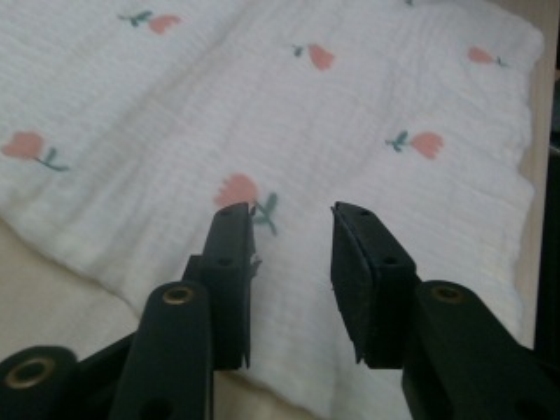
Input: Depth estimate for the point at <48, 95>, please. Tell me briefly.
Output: The depth is 0.15 m.
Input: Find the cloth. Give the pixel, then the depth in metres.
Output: <340, 112>, 0.19 m
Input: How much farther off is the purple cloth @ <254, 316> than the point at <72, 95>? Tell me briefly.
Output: I don't see any purple cloth in this image.
